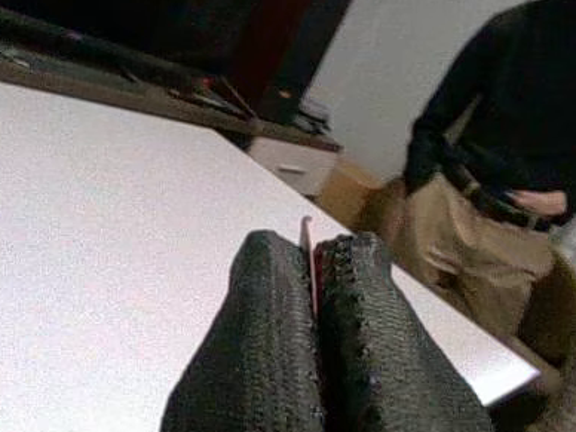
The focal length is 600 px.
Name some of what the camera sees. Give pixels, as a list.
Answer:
- person (536, 141)

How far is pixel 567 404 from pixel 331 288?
1.056 m

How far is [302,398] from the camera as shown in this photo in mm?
61

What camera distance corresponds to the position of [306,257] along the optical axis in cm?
9.4

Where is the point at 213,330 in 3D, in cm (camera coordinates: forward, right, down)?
(7.4, -0.9, 1.4)

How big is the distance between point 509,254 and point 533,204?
0.369ft

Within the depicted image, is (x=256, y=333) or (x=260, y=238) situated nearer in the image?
(x=256, y=333)

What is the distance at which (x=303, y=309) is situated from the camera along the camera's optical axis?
7.5cm

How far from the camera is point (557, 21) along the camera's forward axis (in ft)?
4.029

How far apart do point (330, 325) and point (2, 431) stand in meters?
0.275

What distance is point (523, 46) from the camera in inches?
49.05

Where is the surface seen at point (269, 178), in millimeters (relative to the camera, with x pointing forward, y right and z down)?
(956, -30, -59)

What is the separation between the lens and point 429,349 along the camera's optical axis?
0.072 m

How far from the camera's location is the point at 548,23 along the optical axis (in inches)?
48.63

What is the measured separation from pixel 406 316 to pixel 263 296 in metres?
0.018

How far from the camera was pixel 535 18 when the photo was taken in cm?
125.4
